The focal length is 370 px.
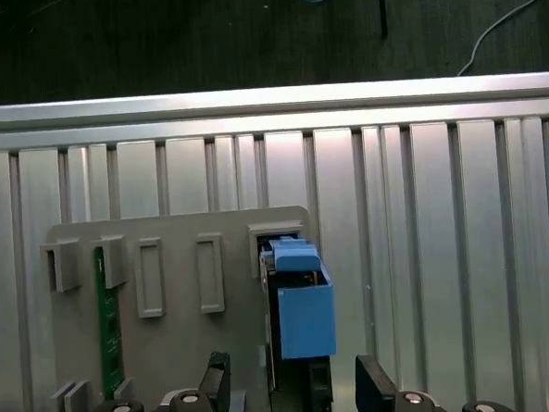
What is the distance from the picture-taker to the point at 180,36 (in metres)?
1.079

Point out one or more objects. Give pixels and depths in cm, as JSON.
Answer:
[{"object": "green memory stick", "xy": [108, 326], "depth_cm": 26.4}]

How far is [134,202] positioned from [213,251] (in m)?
0.076

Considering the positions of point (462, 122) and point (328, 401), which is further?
point (462, 122)

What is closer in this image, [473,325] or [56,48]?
[473,325]

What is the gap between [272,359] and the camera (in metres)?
0.139

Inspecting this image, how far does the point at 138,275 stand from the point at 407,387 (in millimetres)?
233

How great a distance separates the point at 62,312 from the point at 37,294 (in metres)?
0.027

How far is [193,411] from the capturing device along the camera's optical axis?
0.096m

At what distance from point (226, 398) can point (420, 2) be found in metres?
1.301

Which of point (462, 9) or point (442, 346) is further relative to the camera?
point (462, 9)

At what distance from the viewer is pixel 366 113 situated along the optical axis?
0.979 feet

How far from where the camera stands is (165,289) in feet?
0.923

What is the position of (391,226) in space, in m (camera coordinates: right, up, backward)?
(0.094, -0.017, -0.297)

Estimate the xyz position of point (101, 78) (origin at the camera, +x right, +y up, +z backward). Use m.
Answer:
(-0.511, 0.377, -1.069)

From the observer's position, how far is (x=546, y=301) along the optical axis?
0.983 feet

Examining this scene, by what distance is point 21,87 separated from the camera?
3.504 ft

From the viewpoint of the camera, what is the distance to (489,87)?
0.980ft
